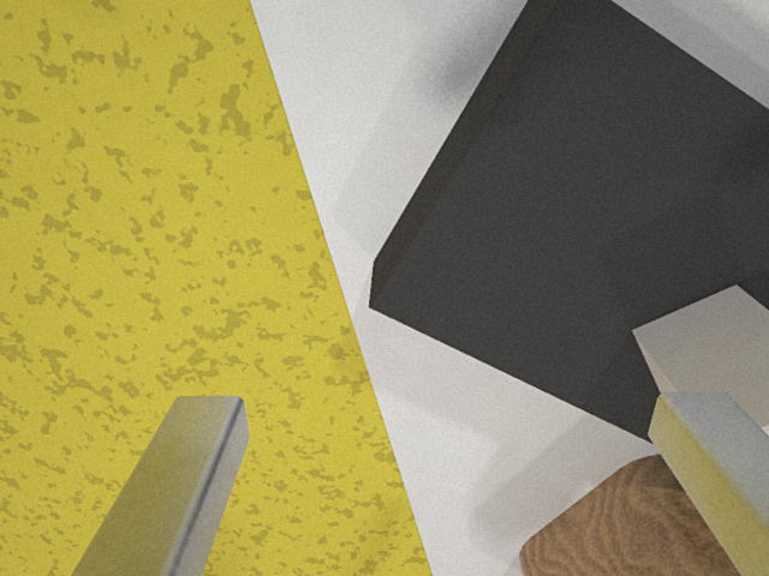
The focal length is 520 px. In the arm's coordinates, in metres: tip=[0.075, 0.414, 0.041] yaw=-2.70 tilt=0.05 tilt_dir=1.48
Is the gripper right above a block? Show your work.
Block: at (714, 351)
Going straight down, the gripper lands at: (429, 255)
Gap right in the picture: about 0.073 m
Gap up in the picture: about -0.017 m
Picture right, in the arm's axes = (cos(yaw), sin(yaw)) = (cos(-2.70), sin(-2.70)) = (-0.904, -0.427)
Picture up, in the arm's axes = (-sin(yaw), cos(yaw)) = (0.427, -0.904)
Move = gap right * picture right + gap up * picture up = 0.073 * (-0.904, -0.427) + (-0.017) * (0.427, -0.904) = (-0.073, -0.016) m
Goal = tip + move = (0.075, 0.414) + (-0.073, -0.016) = (0.002, 0.398) m
Length of the move = sqrt((-0.073)^2 + (-0.016)^2) = 0.075 m
Lined up (within 0.02 m)? 0.075 >= 0.02, so no
